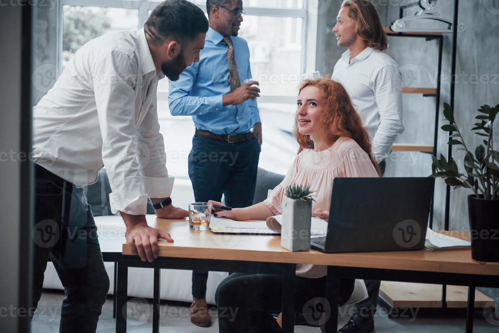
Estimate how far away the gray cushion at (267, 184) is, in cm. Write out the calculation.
Opposite edges: (265, 169), (254, 204)
True size ≈ 24.3 cm
Apparent size = √((265 − 254)² + (204 − 169)²) = 37 px
Focal length ≈ 450 px
Depth = focal length × true size / apparent size = 450 × 24.3 / 37 = 295.5 cm
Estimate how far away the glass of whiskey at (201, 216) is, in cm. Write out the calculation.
Opposite edges: (200, 202), (200, 230)
True size ≈ 8.7 cm
Apparent size = 230 − 202 = 28 px
Depth = focal length × true size / apparent size = 450 × 8.7 / 28 = 139.8 cm
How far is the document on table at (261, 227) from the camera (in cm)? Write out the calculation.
Opposite edges: (209, 223), (327, 227)
True size ≈ 35.1 cm
Apparent size = √((327 − 209)² + (227 − 223)²) = 118 px
Depth = focal length × true size / apparent size = 450 × 35.1 / 118 = 133.9 cm
